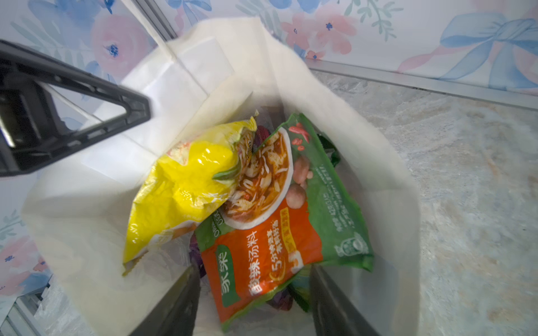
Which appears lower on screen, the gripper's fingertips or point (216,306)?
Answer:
point (216,306)
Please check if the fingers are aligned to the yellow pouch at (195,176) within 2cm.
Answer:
no
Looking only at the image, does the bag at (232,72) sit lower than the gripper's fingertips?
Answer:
no
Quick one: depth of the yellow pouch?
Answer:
12.5cm
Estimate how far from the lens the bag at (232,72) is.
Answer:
16.3cm
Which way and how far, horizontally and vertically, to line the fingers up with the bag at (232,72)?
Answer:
1.7cm to the left, 8.3cm up
